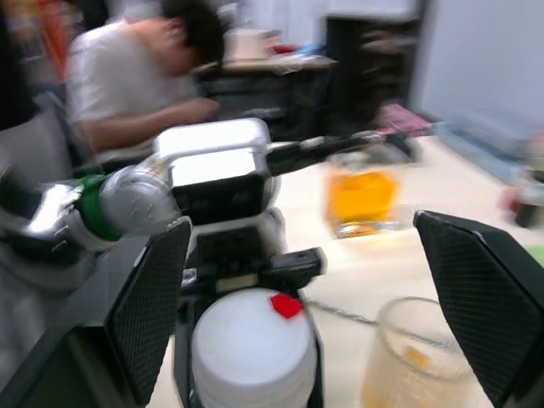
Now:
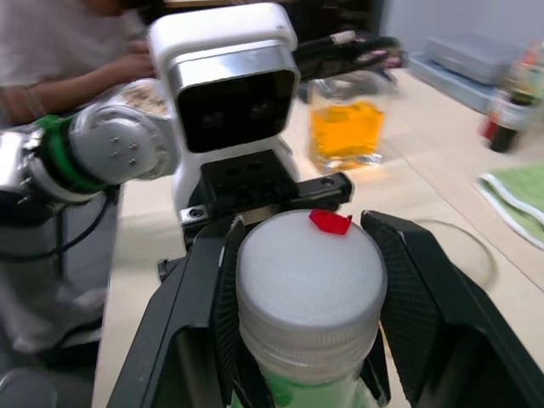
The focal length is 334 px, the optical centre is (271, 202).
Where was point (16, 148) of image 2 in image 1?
[61, 199]
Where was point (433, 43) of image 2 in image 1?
[459, 115]
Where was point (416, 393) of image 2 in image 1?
on the gripper
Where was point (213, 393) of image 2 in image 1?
on the gripper
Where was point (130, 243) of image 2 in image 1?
hidden
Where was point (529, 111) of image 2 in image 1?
out of view
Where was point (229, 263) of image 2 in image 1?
on the gripper
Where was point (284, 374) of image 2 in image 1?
out of view
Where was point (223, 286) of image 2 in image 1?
on the gripper
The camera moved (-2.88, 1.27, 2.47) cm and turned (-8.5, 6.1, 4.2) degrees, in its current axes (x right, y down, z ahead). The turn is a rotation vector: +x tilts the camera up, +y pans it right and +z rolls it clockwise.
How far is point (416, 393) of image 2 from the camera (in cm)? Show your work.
Match in image 1: it moves with the camera, so can't triangulate
Depth: about 6.6 cm
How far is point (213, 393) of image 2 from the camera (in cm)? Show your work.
Match in image 1: it moves with the camera, so can't triangulate
Depth: about 6.3 cm
